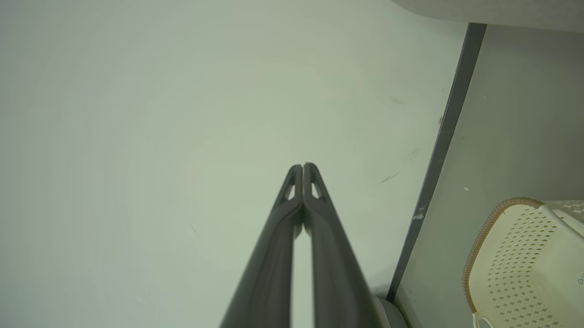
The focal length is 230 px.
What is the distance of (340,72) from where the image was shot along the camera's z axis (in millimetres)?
501

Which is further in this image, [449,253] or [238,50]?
[449,253]

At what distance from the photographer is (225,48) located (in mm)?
432

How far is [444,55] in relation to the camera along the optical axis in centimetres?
51.6

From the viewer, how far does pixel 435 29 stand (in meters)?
0.480

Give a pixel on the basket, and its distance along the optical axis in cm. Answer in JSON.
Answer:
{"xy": [524, 263], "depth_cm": 41.3}

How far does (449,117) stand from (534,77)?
0.734ft

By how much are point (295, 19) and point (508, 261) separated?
25.03 inches

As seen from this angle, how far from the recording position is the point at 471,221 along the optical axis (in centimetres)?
56.5

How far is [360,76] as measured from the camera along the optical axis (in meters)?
0.516

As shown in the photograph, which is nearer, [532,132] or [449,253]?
[532,132]

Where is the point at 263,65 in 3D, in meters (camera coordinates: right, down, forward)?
(-0.061, -0.199, 0.460)

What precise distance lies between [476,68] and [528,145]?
204mm

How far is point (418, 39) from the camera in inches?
19.16

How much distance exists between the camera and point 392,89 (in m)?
0.547

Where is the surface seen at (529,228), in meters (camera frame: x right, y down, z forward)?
(0.425, 0.120, 0.383)

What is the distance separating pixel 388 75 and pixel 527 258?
468mm
